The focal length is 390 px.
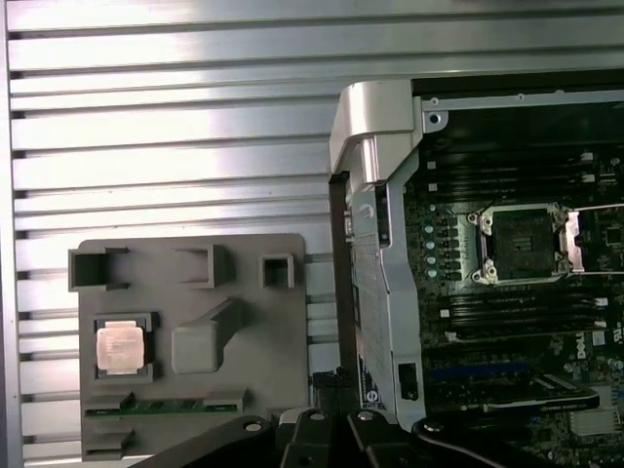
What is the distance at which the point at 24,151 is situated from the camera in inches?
14.98

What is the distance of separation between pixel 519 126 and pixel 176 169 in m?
0.301

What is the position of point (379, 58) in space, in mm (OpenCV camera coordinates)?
(70, -181, 389)

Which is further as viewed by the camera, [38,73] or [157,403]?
[38,73]

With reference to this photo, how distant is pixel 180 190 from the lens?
0.382 meters

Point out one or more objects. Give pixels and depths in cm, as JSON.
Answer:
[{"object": "open cpu socket", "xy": [522, 245], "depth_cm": 36.5}]

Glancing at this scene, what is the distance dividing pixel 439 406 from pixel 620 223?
0.257m

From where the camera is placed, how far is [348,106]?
22.3 cm

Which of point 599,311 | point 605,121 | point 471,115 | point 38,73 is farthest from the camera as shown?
point 38,73

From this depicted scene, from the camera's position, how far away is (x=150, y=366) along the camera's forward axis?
0.358 m

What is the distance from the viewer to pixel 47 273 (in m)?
0.378

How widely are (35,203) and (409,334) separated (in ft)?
1.235

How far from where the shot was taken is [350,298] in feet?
1.192

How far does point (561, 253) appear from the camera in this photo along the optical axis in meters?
0.363

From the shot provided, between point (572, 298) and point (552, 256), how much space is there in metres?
0.044

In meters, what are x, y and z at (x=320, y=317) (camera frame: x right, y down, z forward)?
(0.010, 0.078, 0.382)

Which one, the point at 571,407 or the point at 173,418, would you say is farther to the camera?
the point at 173,418

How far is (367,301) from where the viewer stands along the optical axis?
28.5 centimetres
